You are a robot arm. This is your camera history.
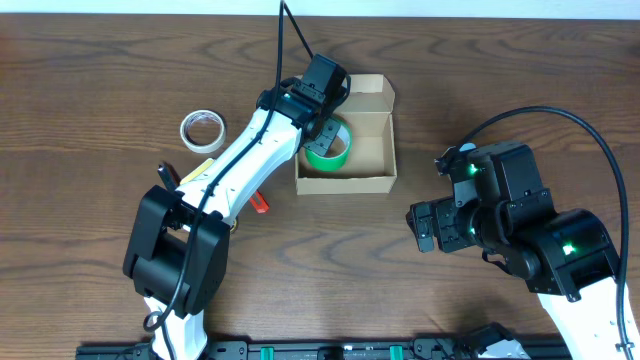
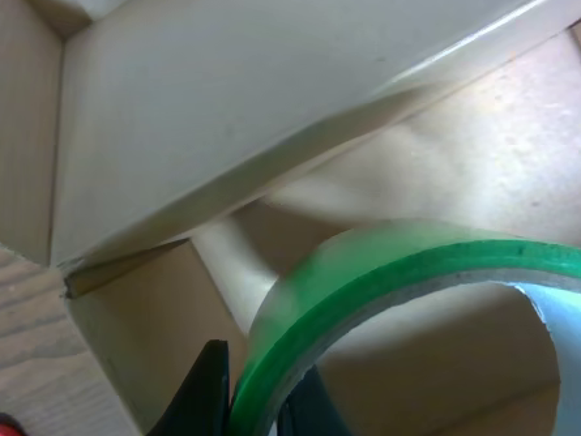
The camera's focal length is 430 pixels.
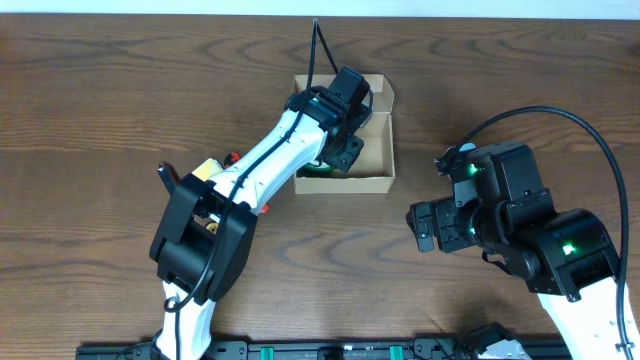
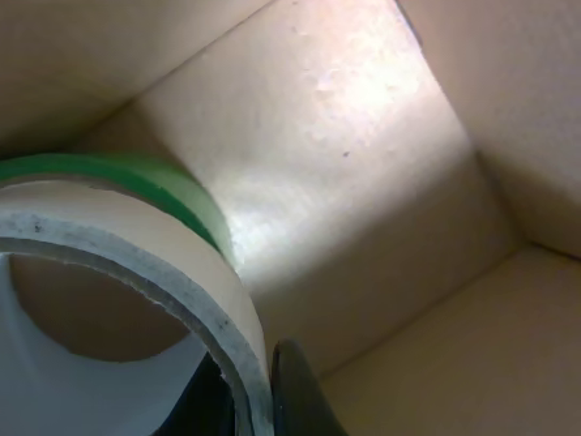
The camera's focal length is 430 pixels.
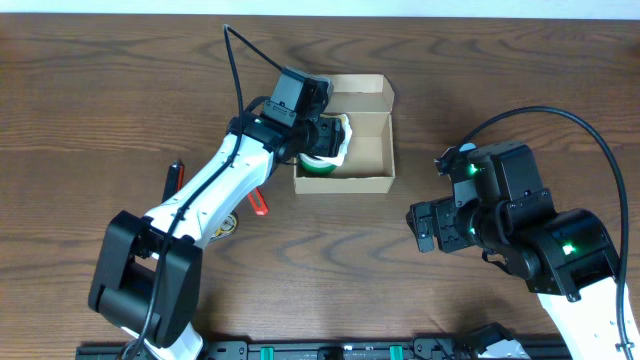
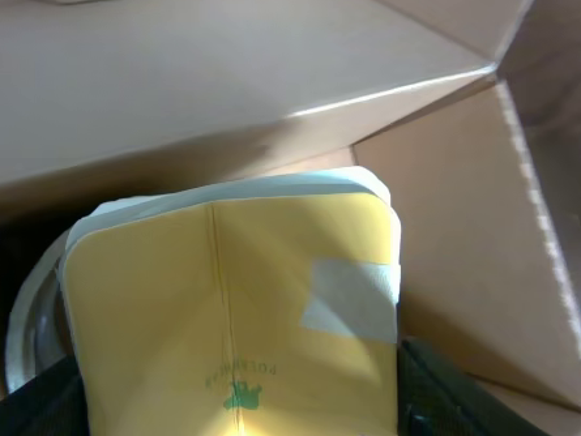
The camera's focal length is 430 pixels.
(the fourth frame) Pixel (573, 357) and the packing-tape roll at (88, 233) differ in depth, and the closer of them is the packing-tape roll at (88, 233).
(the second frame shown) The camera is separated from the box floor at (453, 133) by 19.8 cm.
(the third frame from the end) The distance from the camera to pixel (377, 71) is 16.3 cm.
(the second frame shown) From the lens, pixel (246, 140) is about 9.9 cm away.
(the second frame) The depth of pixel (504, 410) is 19.6 cm.
